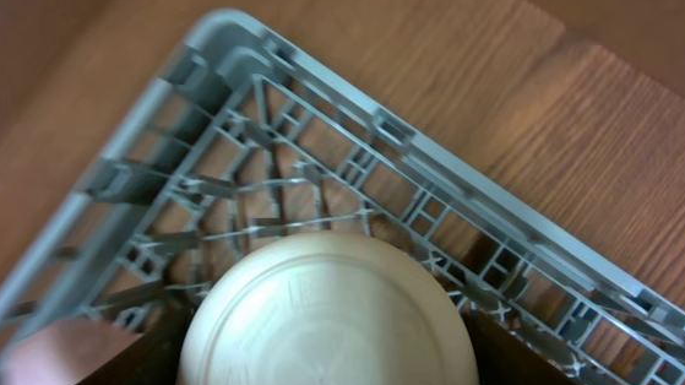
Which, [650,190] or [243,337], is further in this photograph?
[650,190]

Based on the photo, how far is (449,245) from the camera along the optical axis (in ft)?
1.126

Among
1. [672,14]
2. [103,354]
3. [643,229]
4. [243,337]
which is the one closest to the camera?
[243,337]

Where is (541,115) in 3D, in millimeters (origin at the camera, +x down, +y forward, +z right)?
(-67, 350, 173)

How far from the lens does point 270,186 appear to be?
347mm

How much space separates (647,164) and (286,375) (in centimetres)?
38.6

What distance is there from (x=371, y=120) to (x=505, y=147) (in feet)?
0.489

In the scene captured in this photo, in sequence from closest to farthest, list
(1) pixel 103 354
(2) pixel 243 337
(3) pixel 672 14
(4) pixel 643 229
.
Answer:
(2) pixel 243 337 → (1) pixel 103 354 → (3) pixel 672 14 → (4) pixel 643 229

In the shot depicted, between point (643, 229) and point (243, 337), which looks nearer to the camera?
point (243, 337)

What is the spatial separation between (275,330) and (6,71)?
420 millimetres

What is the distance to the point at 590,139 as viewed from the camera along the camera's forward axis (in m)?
0.347

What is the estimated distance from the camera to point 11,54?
0.336 meters

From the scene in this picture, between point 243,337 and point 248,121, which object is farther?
point 248,121

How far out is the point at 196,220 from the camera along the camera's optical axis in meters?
0.347

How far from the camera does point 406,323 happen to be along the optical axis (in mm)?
72

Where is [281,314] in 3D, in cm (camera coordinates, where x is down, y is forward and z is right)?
(2.2, 7.1, -1.1)

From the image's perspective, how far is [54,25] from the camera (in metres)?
0.354

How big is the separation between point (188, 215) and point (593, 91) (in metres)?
0.374

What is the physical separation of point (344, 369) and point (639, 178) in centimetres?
37.3

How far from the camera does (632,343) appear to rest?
322 millimetres

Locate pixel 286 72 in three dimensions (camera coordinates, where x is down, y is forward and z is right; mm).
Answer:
(-98, 323, -46)

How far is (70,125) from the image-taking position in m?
0.373

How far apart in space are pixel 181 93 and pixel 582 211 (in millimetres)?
336
